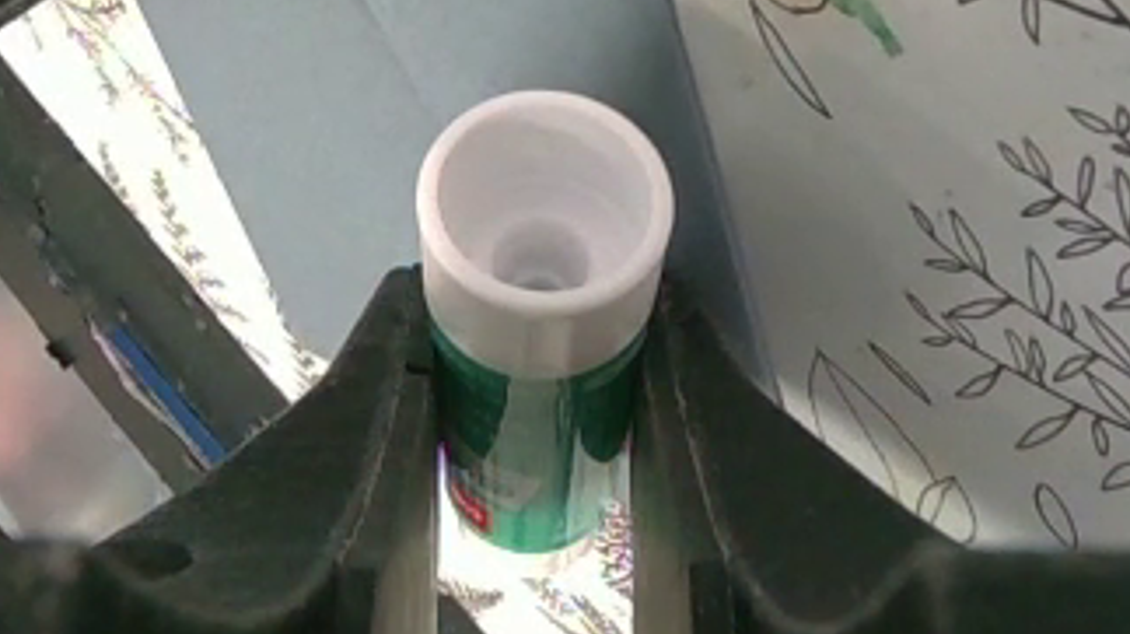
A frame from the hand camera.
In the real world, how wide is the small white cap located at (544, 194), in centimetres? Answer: 1.9 centimetres.
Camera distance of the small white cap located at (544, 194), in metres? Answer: 0.111 metres.
